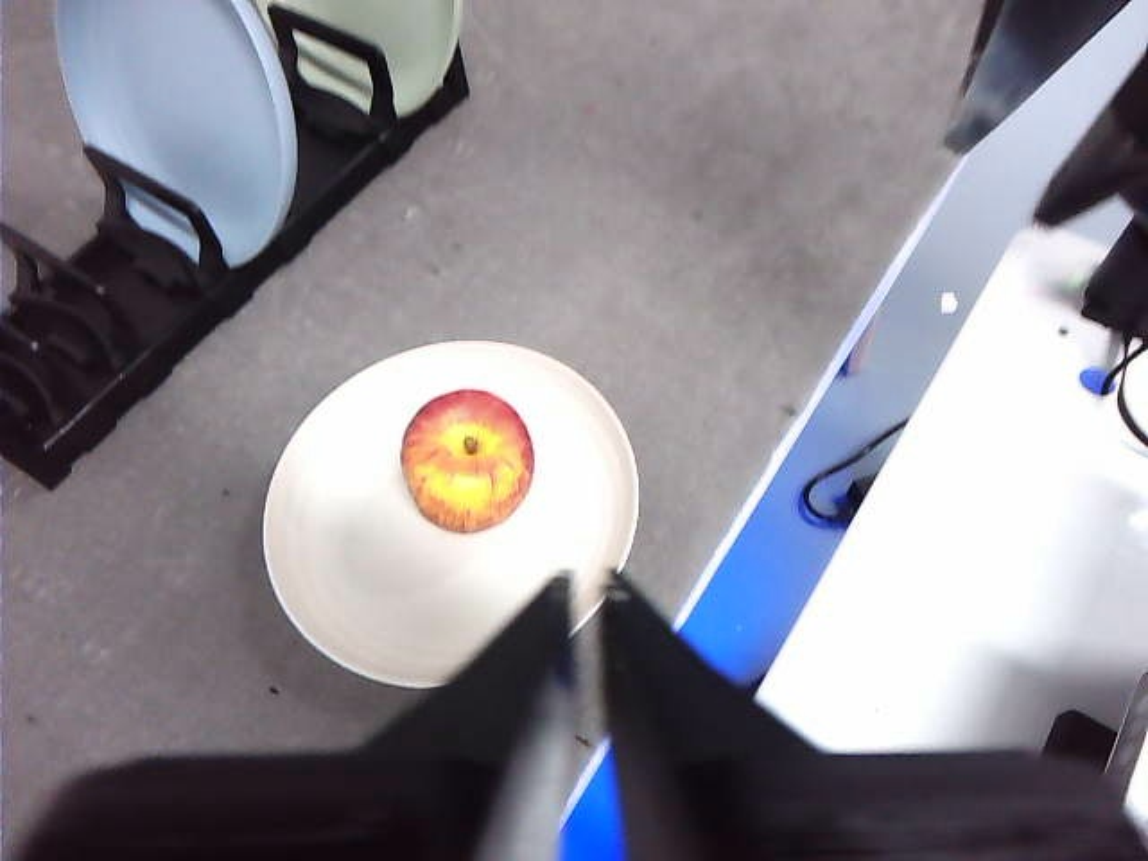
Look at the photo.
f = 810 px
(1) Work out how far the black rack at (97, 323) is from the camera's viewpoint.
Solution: ~51.2 centimetres
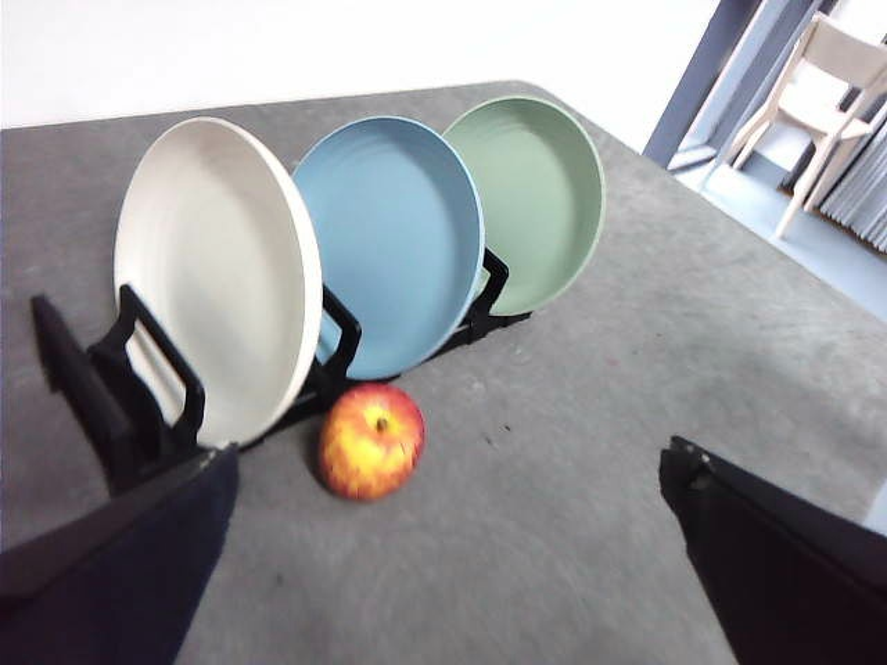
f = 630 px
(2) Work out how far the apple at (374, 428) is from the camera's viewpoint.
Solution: ~41.7 centimetres
